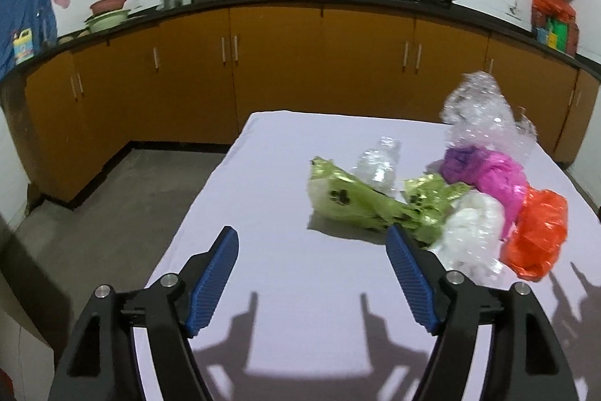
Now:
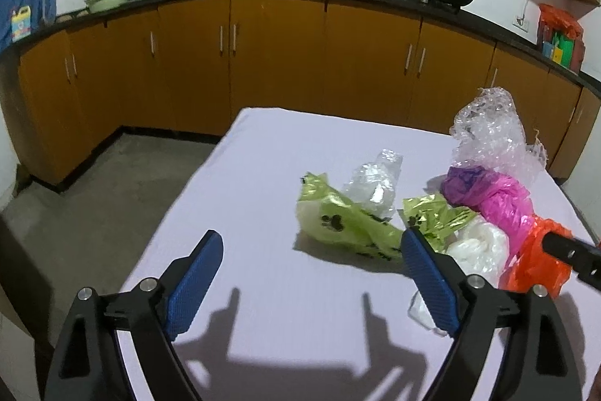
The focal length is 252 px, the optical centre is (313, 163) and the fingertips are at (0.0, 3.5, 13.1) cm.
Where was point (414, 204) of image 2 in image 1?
[414, 184]
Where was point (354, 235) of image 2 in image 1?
[360, 208]
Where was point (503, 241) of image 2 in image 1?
[497, 207]
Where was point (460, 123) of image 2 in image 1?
[450, 108]
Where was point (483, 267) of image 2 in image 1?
[480, 231]
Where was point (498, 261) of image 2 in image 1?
[494, 226]
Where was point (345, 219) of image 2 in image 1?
[351, 193]
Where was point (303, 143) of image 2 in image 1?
[309, 138]
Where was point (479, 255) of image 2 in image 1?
[476, 221]
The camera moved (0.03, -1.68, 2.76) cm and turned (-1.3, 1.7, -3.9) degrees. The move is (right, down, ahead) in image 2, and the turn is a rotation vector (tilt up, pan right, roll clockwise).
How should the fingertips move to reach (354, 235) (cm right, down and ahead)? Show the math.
In image 1: (360, 208)
Lens distortion: small
Without the rotation = (360, 208) rotated by (1.3, -1.7, 3.9) degrees = (349, 205)
Parallax in y = 205 - 235 = -30 px
Pixels from centre = 205 - 163 = 42 px
Depth = (focal length × move down - pixels from centre × move ahead) / parallax = (252 × (-1.68) - 42 × 2.76) / (-30) = (-423.36 - 115.92) / (-30) = -539.28 / (-30) = 18.0 cm
Right of the camera ≈ 3.0 cm
Down from the camera ≈ 5.3 cm
From the fingertips = (right, down, depth) - fingertips = (3.0, 5.3, 18.0) - (0.0, 3.5, 13.1) = (3.0, 1.8, 4.9) cm
Would closing now pinch that exact spot? no
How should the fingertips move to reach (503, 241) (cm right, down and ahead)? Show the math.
In image 1: (497, 207)
Lens distortion: too large to triangulate
Depth ≈ 15.6 cm
Right of the camera ≈ 15.6 cm
Down from the camera ≈ 6.4 cm
From the fingertips = (right, down, depth) - fingertips = (15.6, 6.4, 15.6) - (0.0, 3.5, 13.1) = (15.6, 2.9, 2.5) cm
Would closing now pinch that exact spot? no
